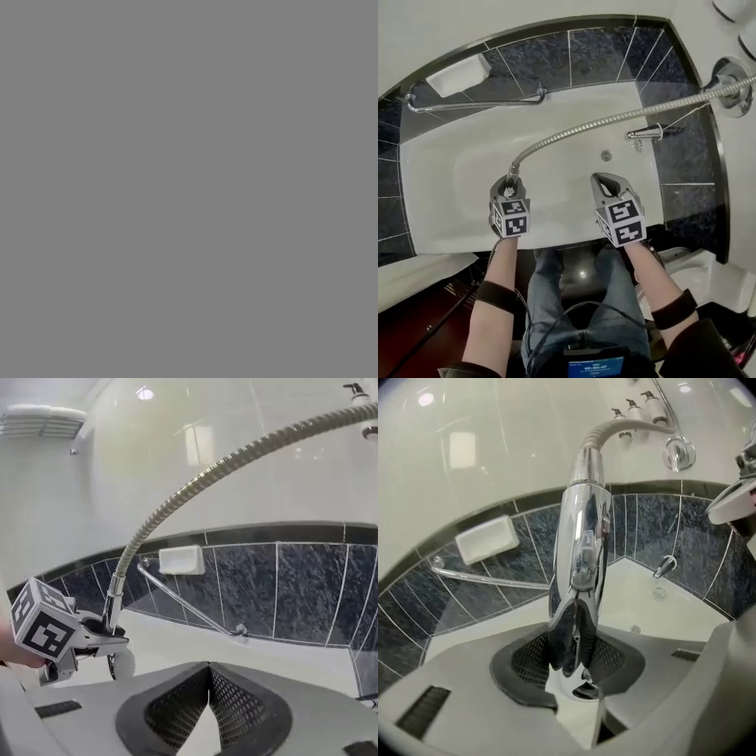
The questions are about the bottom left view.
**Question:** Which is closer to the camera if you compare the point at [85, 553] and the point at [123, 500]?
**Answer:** point at [123, 500]

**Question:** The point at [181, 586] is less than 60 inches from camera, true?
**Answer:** yes

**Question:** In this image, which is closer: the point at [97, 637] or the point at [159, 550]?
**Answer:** point at [97, 637]

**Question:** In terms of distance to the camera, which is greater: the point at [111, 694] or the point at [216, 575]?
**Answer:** point at [216, 575]

